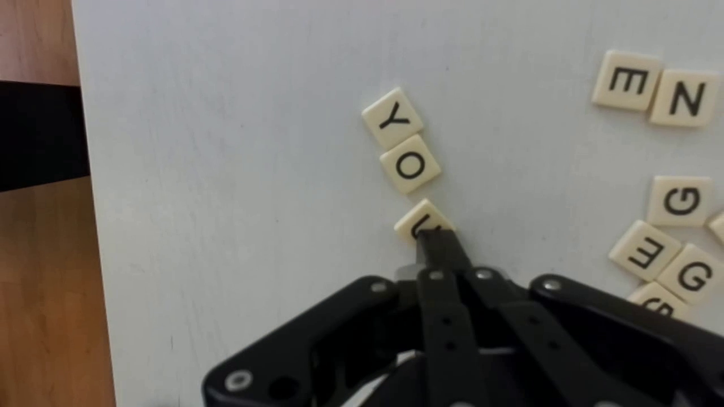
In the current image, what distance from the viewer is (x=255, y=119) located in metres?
0.175

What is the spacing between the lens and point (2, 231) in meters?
1.058

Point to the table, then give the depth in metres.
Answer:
[226, 170], 0.183 metres

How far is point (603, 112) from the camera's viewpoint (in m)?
0.153

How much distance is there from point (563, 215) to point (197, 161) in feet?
0.511

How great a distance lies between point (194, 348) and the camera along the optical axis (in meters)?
0.208

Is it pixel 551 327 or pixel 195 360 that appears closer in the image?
pixel 551 327

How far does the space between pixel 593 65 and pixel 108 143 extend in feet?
0.672

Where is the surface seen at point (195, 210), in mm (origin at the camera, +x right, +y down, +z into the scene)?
(-78, 2, 190)

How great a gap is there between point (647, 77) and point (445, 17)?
0.243 feet

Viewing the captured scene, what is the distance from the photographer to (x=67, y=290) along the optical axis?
3.517ft

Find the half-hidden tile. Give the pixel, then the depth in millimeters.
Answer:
[421,220], 173 millimeters

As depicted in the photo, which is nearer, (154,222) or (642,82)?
(642,82)

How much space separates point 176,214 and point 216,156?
36mm

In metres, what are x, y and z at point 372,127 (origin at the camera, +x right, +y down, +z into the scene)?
(0.003, -0.031, 0.166)

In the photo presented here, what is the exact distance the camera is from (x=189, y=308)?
0.203 meters

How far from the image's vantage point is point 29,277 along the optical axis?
1.079 meters

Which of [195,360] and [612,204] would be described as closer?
[612,204]

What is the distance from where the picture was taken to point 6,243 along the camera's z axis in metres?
1.065
